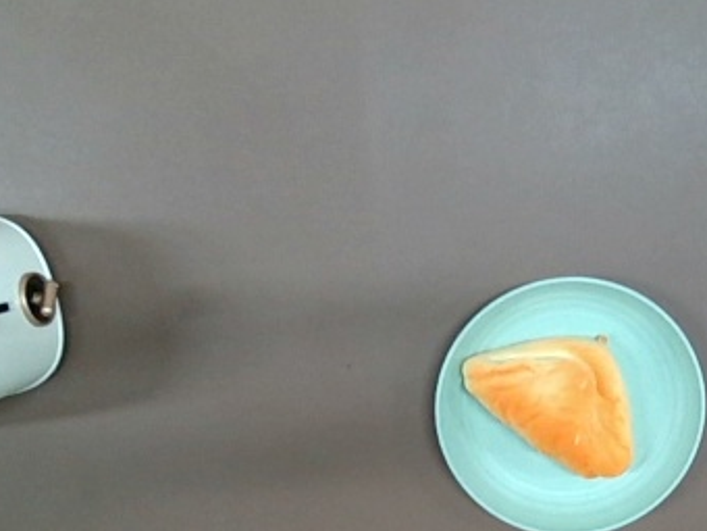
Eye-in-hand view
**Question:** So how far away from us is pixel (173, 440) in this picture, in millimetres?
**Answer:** 647

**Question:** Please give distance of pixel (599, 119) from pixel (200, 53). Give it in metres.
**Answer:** 0.289

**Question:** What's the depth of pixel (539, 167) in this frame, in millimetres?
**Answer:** 576

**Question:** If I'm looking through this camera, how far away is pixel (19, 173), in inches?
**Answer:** 25.3

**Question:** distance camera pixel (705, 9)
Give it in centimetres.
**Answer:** 54.6

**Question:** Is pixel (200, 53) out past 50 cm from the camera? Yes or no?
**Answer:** Yes

